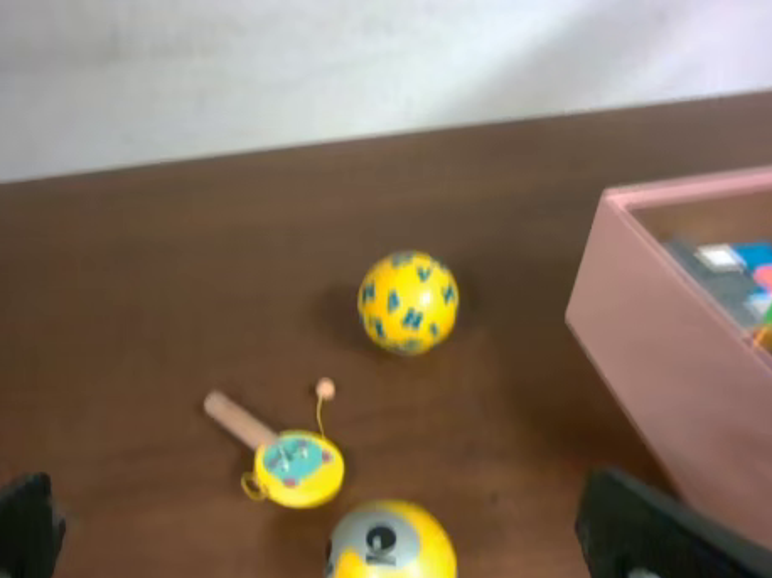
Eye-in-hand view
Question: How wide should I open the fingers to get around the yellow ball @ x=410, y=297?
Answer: 6.2 centimeters

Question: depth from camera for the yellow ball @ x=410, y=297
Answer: 33.5 centimeters

